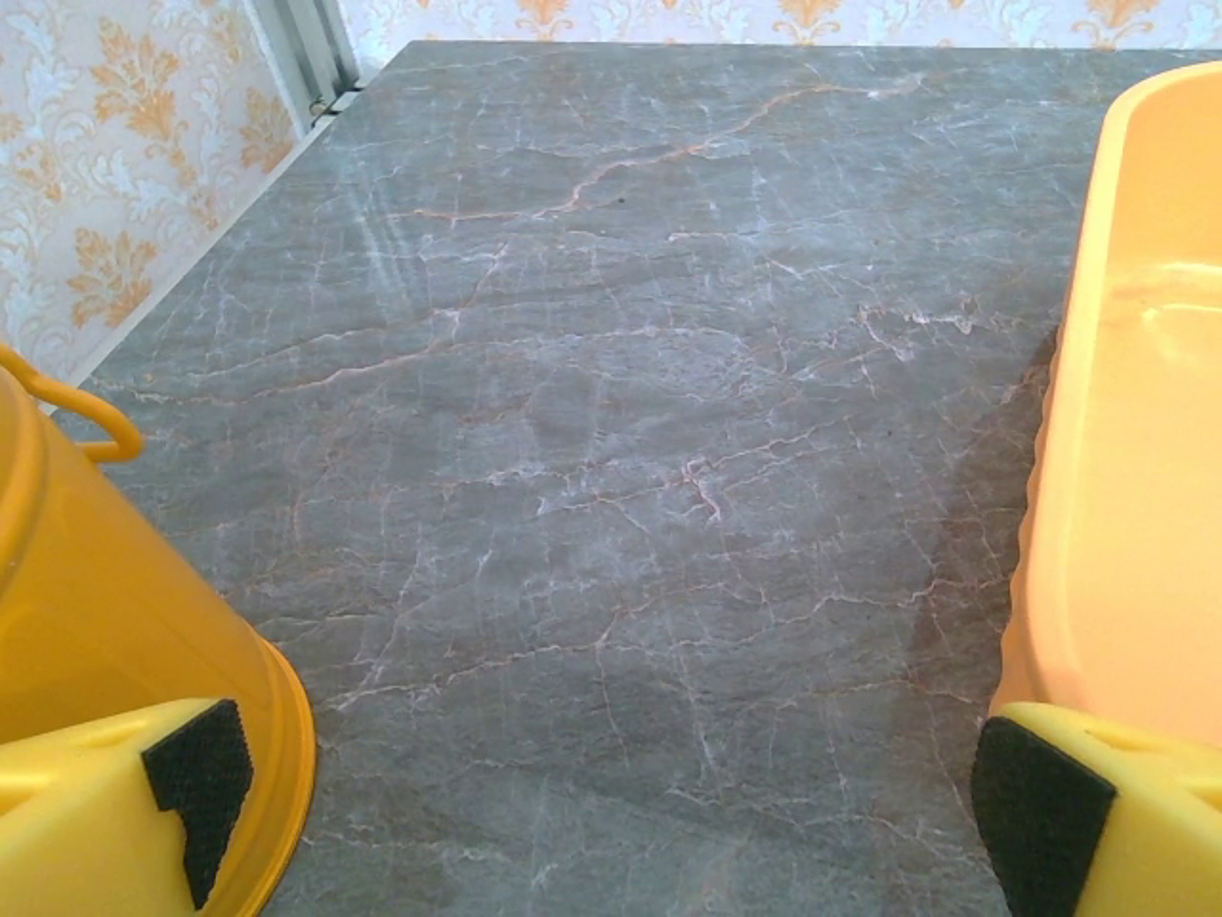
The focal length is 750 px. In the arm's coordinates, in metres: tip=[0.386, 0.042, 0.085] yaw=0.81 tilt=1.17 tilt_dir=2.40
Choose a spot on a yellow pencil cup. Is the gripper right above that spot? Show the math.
Yellow pencil cup: pixel (115, 631)
Where the gripper would land: (634, 880)
Gap right in the image ≈ -0.075 m
Gap up in the image ≈ 0.018 m
Image right, in the arm's axes = (cos(yaw), sin(yaw)) = (cos(0.81), sin(0.81)) = (0.689, 0.724)
Image up, in the arm's axes = (-sin(yaw), cos(yaw)) = (-0.724, 0.689)
Move = gap right · image right + gap up · image up = -0.075 · (0.689, 0.724) + 0.018 · (-0.724, 0.689) = (-0.065, -0.042) m
Target = tip + move = (0.386, 0.042) + (-0.065, -0.042) = (0.321, 0.000) m
Distance to move = √((-0.065)² + (-0.042)²) = 0.077 m
Lined up (within 0.02 m)? 0.077 ≥ 0.02, so no
